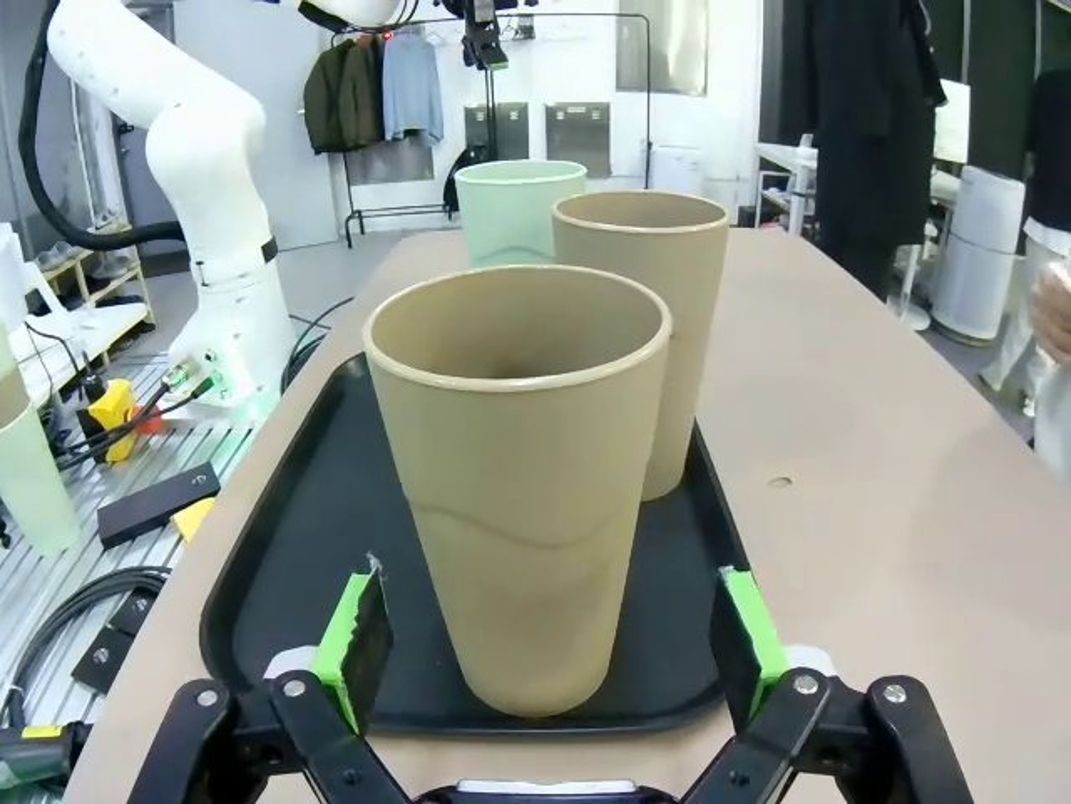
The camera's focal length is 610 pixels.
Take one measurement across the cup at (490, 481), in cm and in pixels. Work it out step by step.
Actual span ≈ 7.1 cm
Edges: (398, 467), (639, 506)
Span in pixels = √((639 − 398)² + (506 − 467)²) = 244 px
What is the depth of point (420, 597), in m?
0.281
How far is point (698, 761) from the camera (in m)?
0.206
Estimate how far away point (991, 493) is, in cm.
32.7
